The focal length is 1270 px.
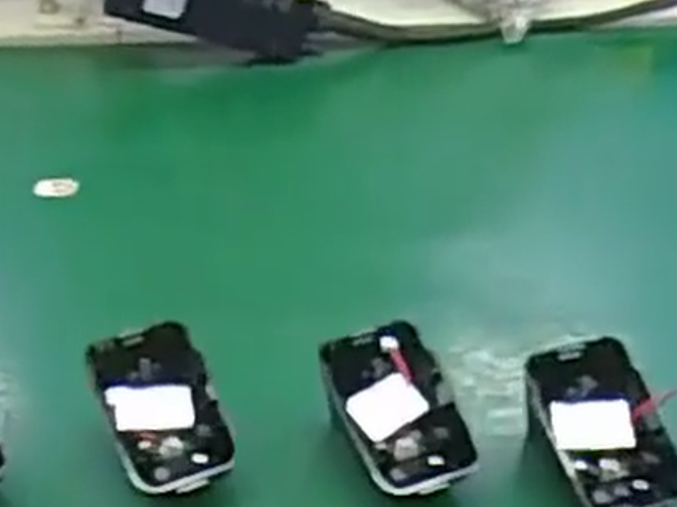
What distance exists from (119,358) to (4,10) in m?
0.365

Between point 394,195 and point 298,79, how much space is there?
0.295ft

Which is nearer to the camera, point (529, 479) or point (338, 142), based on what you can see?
point (529, 479)

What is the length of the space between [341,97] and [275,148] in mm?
53

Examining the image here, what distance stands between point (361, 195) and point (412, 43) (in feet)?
0.310

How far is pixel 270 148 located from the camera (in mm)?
749

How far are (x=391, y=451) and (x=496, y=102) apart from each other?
358 millimetres

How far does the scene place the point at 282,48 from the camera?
0.743 metres

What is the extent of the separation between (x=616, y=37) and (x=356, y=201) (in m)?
0.204

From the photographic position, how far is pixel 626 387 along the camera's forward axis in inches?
19.26

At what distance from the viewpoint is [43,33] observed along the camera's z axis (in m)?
0.775

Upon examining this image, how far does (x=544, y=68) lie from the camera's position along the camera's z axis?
80.0cm

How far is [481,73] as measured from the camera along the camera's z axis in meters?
0.784

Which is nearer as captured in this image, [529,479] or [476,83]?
[529,479]

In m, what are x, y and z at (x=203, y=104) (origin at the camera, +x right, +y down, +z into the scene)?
(-0.080, -0.087, 0.752)

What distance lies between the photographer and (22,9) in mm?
774

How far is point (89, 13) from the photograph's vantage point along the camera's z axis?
777 millimetres

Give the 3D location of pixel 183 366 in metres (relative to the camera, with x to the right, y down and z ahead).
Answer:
(-0.060, 0.044, 0.490)

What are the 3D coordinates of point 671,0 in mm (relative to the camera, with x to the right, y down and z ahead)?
(201, -152, 800)

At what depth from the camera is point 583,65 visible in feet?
2.678

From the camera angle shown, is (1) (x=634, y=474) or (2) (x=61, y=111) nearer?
(1) (x=634, y=474)
